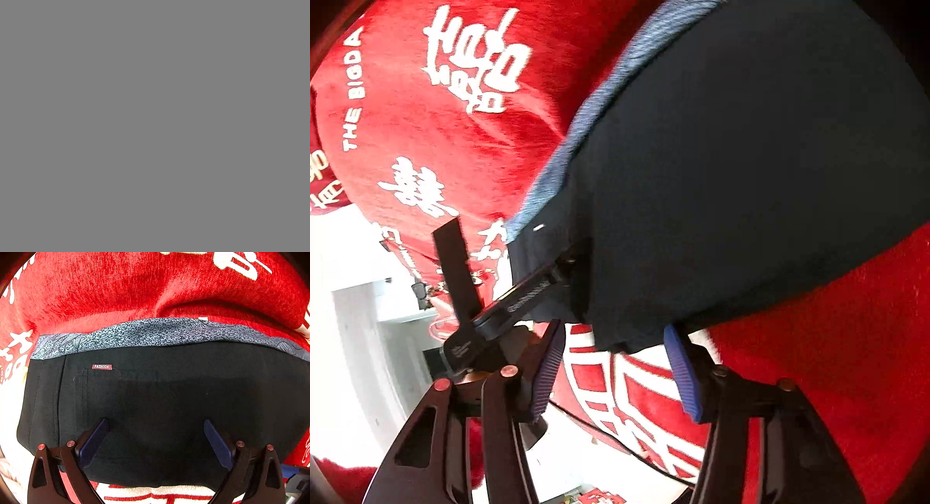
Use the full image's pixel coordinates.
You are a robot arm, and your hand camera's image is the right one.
The z-distance from the camera to the surface at column 722, row 416 is 5.6 cm.
Looking at the surface at column 683, row 292 and the pants at column 755, row 174, what sits nearer the lens is the pants at column 755, row 174.
Comparing the surface at column 543, row 250 with the surface at column 745, row 238, the object at greater depth is the surface at column 543, row 250.
